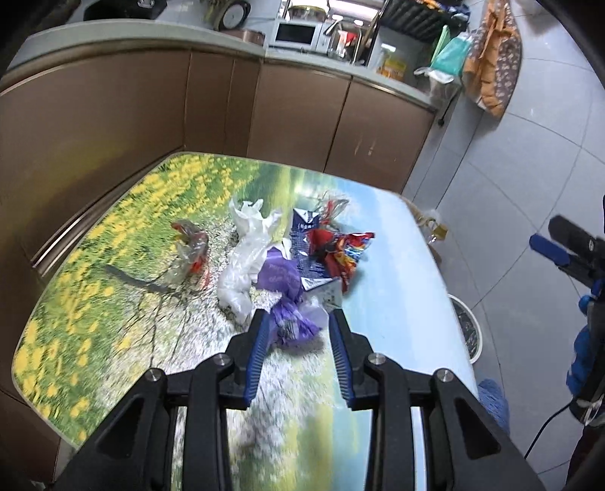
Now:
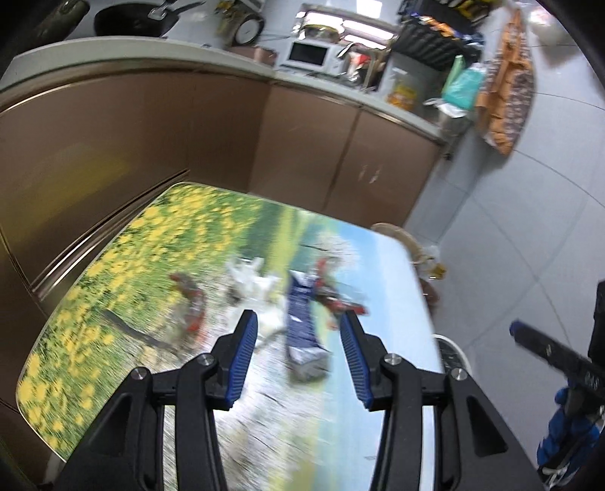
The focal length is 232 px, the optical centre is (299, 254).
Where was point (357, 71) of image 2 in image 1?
[346, 48]
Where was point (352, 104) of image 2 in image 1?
[344, 77]
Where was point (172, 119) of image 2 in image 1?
[167, 96]
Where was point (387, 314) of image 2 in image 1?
[393, 256]
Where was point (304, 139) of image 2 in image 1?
[297, 113]
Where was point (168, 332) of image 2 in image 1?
[170, 276]
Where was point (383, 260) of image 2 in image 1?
[383, 210]
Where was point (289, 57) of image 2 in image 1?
[277, 38]
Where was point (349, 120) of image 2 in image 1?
[341, 93]
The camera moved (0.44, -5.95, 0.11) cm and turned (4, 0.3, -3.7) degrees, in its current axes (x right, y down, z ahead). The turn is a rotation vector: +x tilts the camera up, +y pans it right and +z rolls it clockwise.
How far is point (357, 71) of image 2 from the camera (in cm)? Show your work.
In image 1: (346, 48)
Lens distortion: too large to triangulate
Depth by eye ≈ 117.1 cm
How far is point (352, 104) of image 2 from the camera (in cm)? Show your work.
In image 1: (344, 77)
Lens distortion: too large to triangulate
Depth by eye ≈ 89.2 cm
